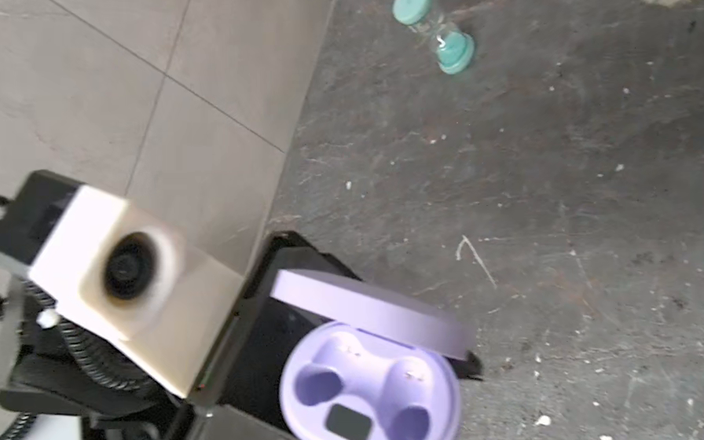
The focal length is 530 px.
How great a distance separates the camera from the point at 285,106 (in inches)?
36.10

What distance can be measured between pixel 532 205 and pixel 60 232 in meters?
0.449

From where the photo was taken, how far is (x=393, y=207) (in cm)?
64.3

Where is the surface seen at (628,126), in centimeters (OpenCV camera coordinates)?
(24.4, -7.4, 48.5)

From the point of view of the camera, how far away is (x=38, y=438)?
0.933ft

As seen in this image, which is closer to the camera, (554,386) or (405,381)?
(405,381)

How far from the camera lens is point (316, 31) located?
95.1 cm

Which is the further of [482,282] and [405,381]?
[482,282]

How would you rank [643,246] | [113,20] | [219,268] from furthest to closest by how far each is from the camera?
[113,20]
[643,246]
[219,268]

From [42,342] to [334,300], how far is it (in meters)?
0.143

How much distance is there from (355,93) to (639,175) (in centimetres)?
40.9

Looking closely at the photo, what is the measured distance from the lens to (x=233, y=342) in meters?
0.198

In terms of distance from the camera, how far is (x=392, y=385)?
0.502ft

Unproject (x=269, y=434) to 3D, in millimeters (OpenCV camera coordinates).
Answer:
(-27, 66, 165)

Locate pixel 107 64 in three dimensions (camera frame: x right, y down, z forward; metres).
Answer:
(-0.316, -0.181, 0.727)

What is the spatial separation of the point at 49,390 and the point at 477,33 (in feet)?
1.896

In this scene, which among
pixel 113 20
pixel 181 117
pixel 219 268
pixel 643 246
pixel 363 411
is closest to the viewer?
pixel 363 411

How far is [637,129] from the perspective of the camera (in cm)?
47.9

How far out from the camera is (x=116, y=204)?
0.489ft

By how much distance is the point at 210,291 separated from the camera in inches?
8.10

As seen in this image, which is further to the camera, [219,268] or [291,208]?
[291,208]

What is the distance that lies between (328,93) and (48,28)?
0.355 m

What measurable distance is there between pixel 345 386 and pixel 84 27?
0.689 m
